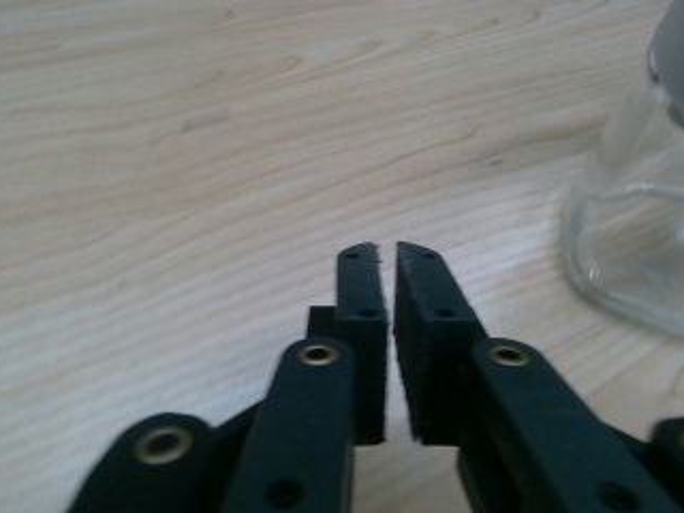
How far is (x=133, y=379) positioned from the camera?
132 millimetres

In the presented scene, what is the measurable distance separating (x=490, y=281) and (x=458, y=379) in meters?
0.089

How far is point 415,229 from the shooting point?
6.80 inches

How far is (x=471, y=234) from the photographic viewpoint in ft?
0.564

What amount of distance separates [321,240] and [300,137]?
0.061 m

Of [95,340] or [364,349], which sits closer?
[364,349]

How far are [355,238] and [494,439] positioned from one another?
4.47 inches

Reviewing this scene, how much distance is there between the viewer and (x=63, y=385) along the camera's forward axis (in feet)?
0.427

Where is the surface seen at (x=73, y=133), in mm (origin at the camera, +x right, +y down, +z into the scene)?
(-118, -54, 202)

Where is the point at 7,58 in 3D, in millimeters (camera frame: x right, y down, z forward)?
(-176, -104, 241)

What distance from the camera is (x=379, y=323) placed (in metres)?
0.077

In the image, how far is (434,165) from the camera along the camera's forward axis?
0.643ft

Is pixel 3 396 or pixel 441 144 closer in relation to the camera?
pixel 3 396

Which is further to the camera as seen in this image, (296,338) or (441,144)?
(441,144)

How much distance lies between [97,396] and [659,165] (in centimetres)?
23.3

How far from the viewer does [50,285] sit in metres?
0.151

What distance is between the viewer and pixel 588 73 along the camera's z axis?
0.249 m

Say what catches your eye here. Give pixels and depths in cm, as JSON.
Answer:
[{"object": "jar", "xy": [676, 246], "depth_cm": 17.1}]
